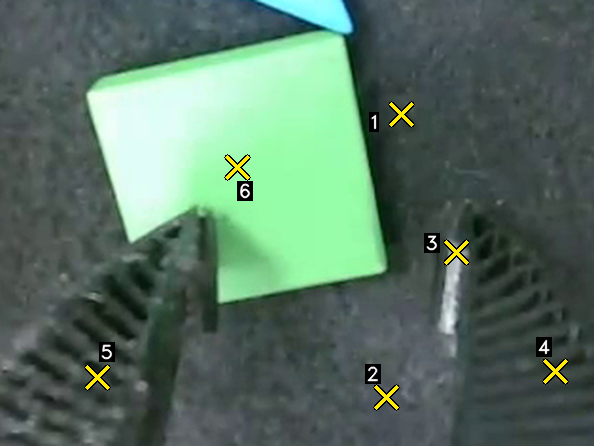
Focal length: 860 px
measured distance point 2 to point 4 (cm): 4.7
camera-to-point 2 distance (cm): 14.1
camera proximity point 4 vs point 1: point 4
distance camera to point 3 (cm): 11.5
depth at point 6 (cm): 11.8
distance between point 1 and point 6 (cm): 2.6
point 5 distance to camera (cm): 9.5
